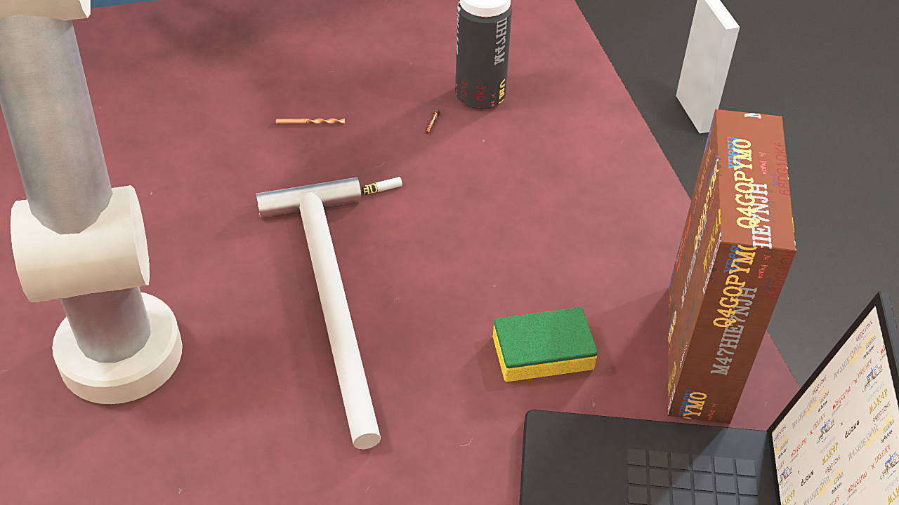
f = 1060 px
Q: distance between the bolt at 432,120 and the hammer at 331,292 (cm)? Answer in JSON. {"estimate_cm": 30.2}
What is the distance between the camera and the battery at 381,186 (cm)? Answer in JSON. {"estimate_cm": 116.7}
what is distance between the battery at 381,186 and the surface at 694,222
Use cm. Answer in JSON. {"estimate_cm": 36.6}
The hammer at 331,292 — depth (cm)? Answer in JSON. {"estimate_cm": 104.0}
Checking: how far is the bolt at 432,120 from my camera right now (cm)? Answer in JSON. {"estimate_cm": 124.9}
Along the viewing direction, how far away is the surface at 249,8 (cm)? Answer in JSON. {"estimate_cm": 140.6}
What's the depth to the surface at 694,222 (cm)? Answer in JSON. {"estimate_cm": 95.8}
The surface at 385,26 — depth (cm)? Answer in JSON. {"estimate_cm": 138.5}
